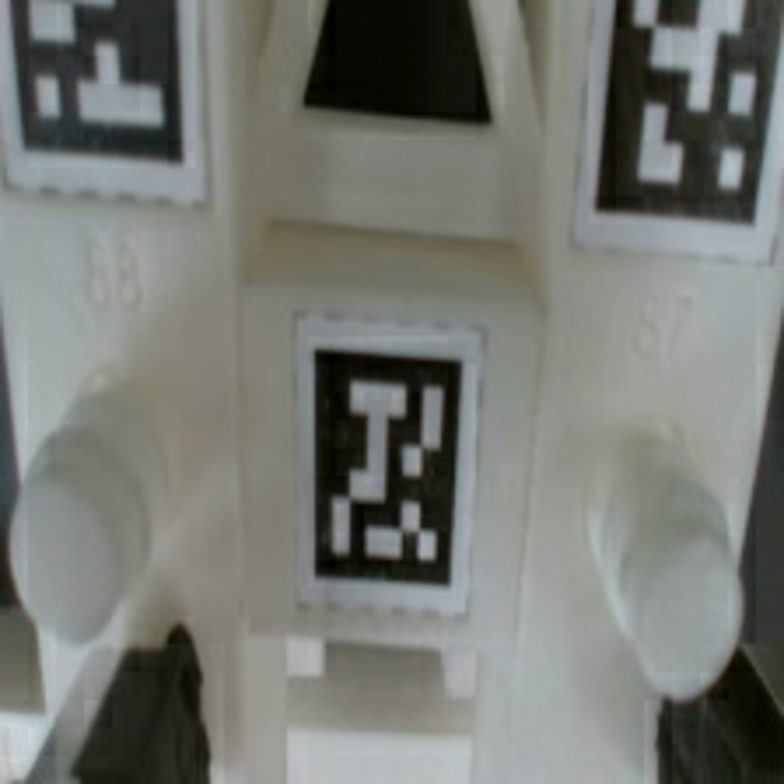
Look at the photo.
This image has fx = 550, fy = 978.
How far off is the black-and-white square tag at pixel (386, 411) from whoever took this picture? It's about 3.0in away.
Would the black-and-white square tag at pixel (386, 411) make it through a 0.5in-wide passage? no
